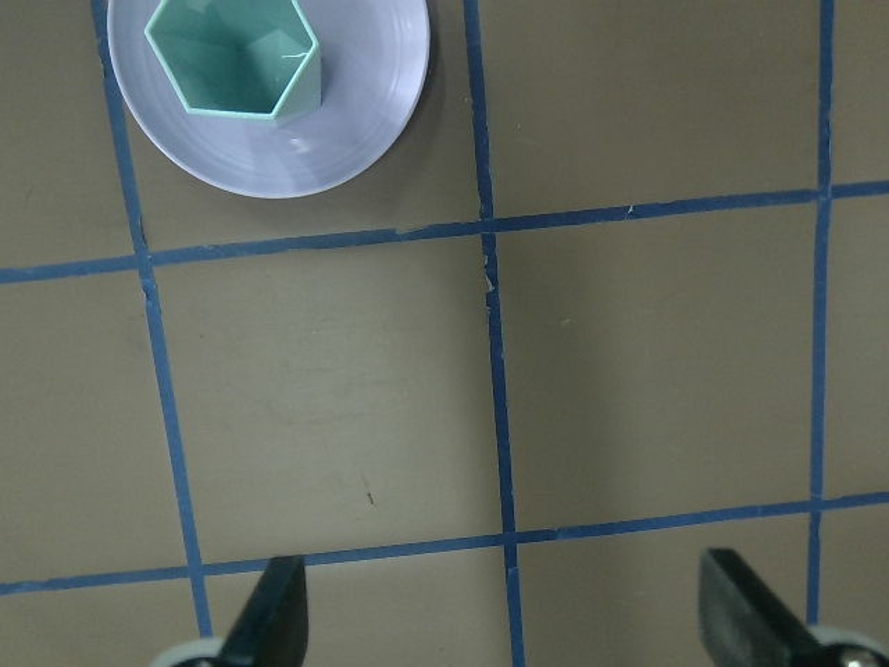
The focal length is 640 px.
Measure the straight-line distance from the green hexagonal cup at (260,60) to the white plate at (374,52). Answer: roughly 7.6cm
